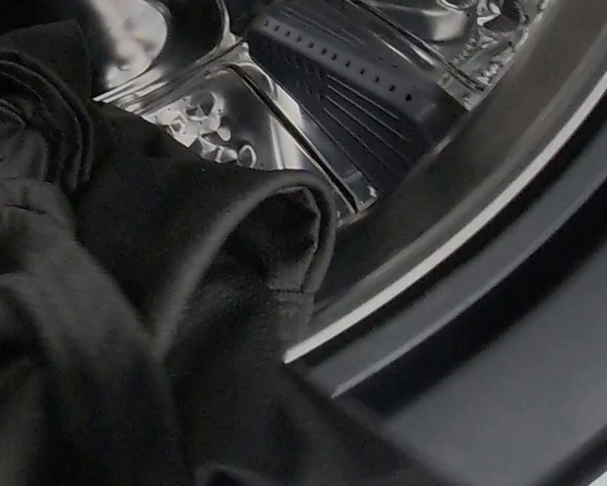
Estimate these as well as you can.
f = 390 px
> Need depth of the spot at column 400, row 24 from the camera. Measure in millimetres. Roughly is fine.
240 mm
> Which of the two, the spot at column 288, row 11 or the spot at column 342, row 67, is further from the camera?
the spot at column 288, row 11
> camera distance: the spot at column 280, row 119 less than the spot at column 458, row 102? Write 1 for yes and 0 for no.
0
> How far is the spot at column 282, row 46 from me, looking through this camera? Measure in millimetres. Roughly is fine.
235 mm
